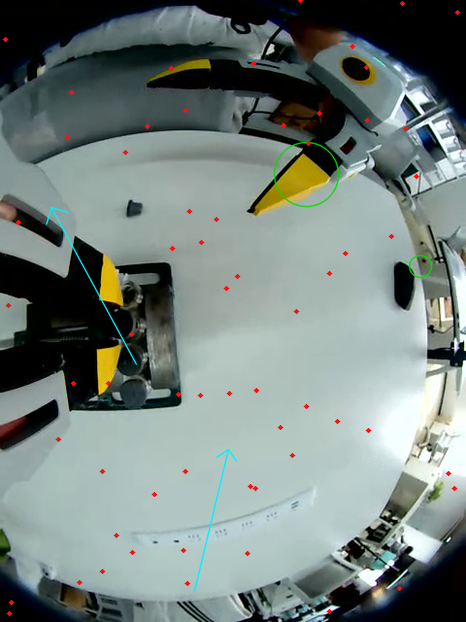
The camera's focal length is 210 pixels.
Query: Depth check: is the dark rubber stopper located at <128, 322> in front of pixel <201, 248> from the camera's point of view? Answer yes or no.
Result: yes
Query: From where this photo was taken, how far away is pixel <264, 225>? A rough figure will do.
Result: 22 centimetres
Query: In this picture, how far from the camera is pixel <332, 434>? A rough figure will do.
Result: 24 centimetres
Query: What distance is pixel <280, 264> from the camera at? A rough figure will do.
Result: 22 centimetres
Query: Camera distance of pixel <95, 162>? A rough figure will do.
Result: 17 centimetres
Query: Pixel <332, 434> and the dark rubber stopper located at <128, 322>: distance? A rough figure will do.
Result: 31 centimetres
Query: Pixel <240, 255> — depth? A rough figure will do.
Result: 21 centimetres
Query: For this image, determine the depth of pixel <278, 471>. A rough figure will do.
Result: 22 centimetres
